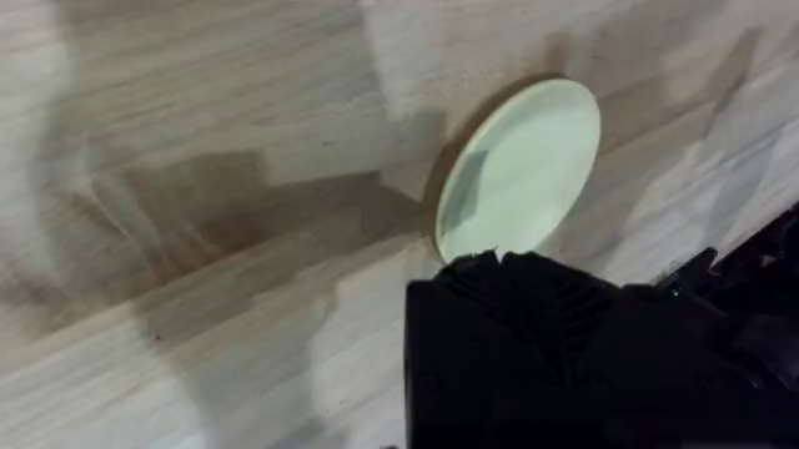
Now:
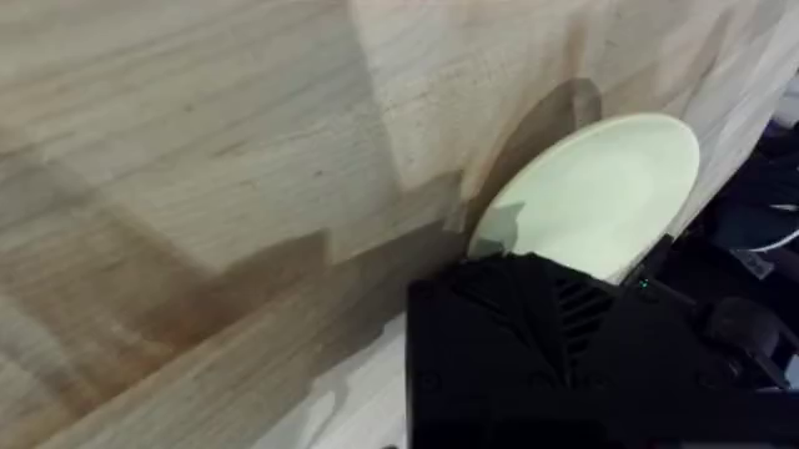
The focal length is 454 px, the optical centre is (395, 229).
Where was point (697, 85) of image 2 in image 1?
[723, 98]
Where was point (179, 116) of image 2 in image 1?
[234, 98]
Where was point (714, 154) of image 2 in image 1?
[768, 169]
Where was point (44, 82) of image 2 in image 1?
[163, 75]
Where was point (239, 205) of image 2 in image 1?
[269, 158]
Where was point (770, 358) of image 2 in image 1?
[795, 378]
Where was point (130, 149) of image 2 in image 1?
[204, 115]
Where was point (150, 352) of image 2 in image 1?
[207, 249]
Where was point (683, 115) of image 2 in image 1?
[707, 131]
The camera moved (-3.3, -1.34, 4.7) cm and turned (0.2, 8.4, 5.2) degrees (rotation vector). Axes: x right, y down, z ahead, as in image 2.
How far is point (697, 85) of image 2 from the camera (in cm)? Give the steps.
Match in image 1: (723, 98)
Lens distortion: small
With the camera's turn undone = (723, 98) rotated by (-0.2, -8.4, -5.2) degrees = (619, 87)
Disparity in x = 619 − 697 = -78 px
Pixels from centre = 619 − 395 = 224 px
Depth = (focal length × move right − pixels from centre × move ahead) ÷ disparity = (454 × (-3.3) − 224 × 4.7) ÷ (-78) = (-1498.2 − 1052.8) ÷ (-78) = -2551 ÷ (-78) = 32.7 cm
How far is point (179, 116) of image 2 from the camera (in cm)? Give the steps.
Match in image 1: (234, 98)
Lens distortion: small
With the camera's turn undone = (234, 98) rotated by (-0.2, -8.4, -5.2) degrees = (142, 110)
Disparity in x = 142 − 179 = -37 px
Pixels from centre = 142 − 395 = -253 px
Depth = (focal length × move right − pixels from centre × move ahead) ÷ disparity = (454 × (-3.3) − (-253) × 4.7) ÷ (-37) = (-1498.2 − (-1189.1)) ÷ (-37) = -309.1 ÷ (-37) = 8.4 cm
